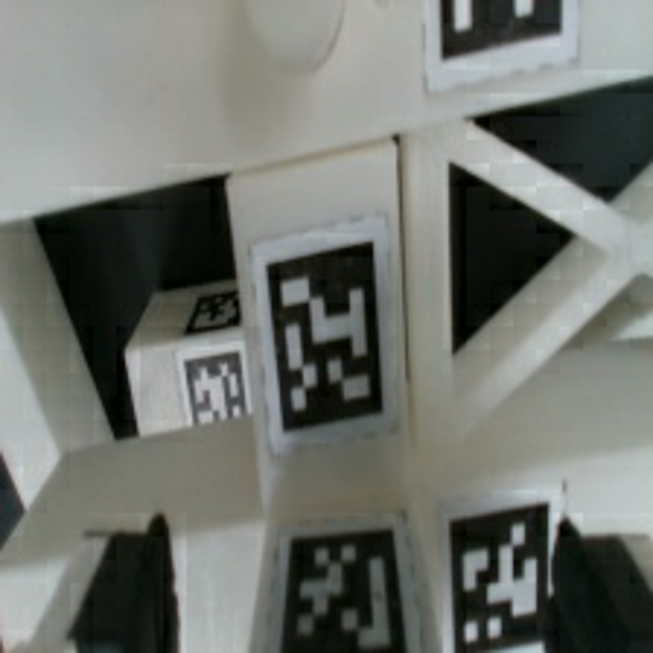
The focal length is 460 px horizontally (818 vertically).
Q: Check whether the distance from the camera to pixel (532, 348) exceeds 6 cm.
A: Yep
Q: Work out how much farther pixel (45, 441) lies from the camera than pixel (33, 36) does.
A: Approximately 9.1 cm.
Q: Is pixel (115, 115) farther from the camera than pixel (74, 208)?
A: Nope
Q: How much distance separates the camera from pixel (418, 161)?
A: It's roughly 8.7 cm from the lens.
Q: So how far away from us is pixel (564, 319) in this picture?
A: Close to 9.3 cm.
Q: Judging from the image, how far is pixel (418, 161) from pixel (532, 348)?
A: It's about 3.2 cm.
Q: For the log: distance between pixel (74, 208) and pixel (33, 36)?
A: About 11.4 cm, straight-line.
